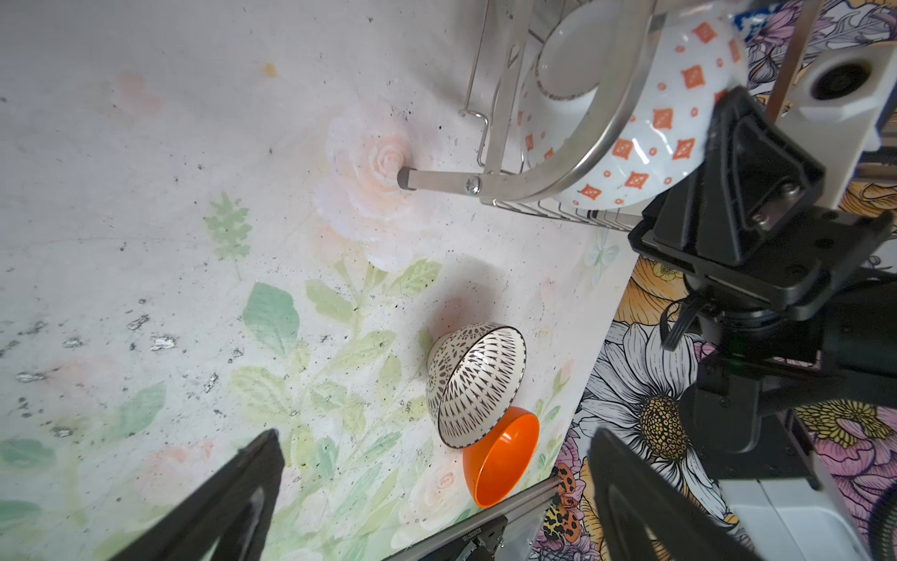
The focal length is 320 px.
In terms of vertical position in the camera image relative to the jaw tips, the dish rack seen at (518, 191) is further up.
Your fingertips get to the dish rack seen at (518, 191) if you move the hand 0.041 m to the right, 0.051 m up and 0.089 m forward.
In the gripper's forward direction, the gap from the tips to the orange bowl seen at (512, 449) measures 0.198 m.
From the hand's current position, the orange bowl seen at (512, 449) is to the right.
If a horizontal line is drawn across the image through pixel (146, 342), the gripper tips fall below it.
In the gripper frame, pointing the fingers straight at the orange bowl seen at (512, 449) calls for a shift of 0.098 m to the right and 0.280 m down.
